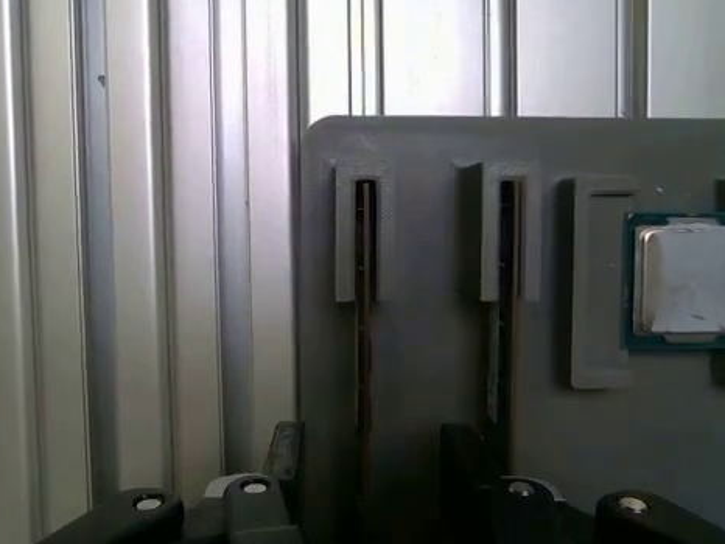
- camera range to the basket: not visible
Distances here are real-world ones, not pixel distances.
- distance between pixel (511, 109) and pixel (590, 502): 5 inches
- grey holder in view: yes
- square silver chip position in the image: (691, 280)
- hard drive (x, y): not in view
- ram (x, y): (364, 294)
